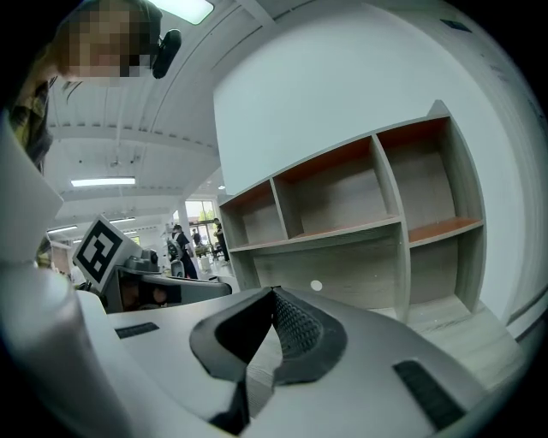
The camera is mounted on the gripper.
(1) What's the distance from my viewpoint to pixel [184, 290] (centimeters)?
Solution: 11.6 centimeters
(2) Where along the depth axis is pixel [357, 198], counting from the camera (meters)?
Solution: 0.379 meters
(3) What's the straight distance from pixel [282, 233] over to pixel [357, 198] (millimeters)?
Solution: 323 millimeters
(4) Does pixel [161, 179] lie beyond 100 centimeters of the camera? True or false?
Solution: true
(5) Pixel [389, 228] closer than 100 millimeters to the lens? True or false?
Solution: false
